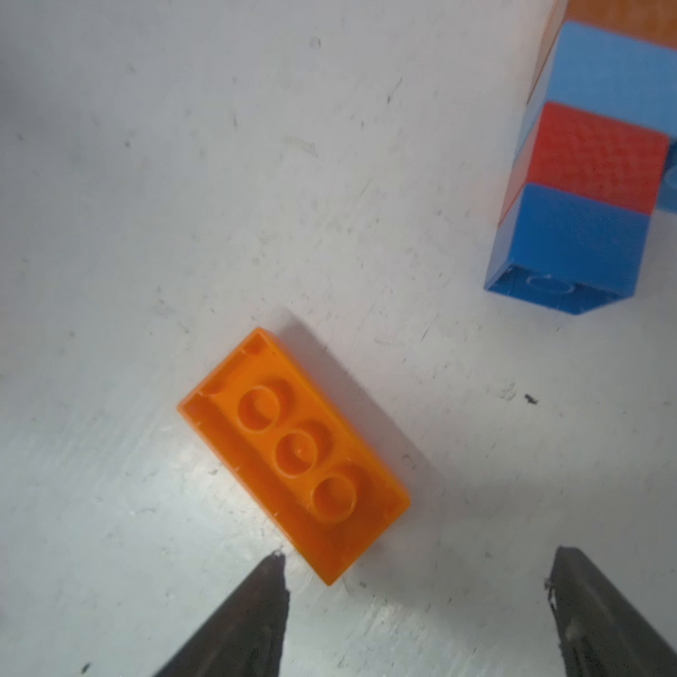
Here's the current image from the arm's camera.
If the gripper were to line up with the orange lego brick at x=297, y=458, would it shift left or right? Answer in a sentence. To line up with the orange lego brick at x=297, y=458, the gripper must shift left.
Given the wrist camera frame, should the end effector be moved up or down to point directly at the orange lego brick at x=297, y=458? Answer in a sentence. In image space, the end effector points at the orange lego brick at x=297, y=458 after moving up.
